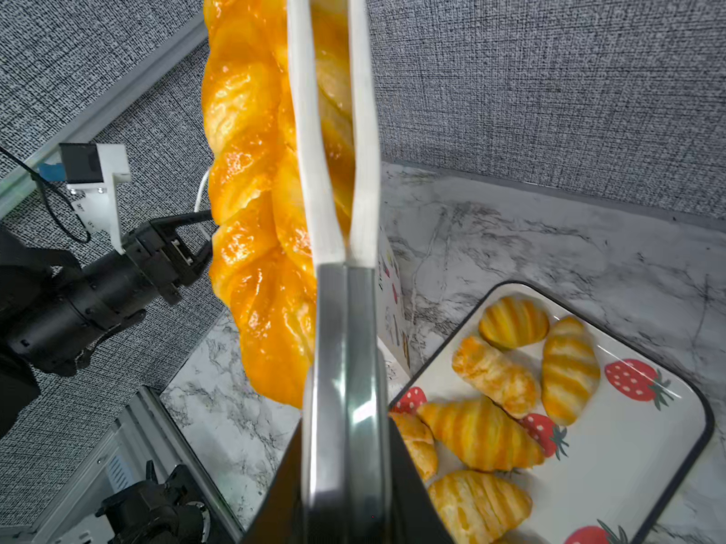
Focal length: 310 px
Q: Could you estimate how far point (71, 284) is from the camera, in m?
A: Depth: 0.251 m.
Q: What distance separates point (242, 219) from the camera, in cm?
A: 11.2 cm, roughly.
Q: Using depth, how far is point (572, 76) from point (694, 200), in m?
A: I'd say 0.259 m.
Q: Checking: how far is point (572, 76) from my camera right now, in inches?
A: It's roughly 17.7 in from the lens.
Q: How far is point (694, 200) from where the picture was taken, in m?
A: It's roughly 0.479 m from the lens.
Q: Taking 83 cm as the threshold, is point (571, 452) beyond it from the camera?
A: Nope
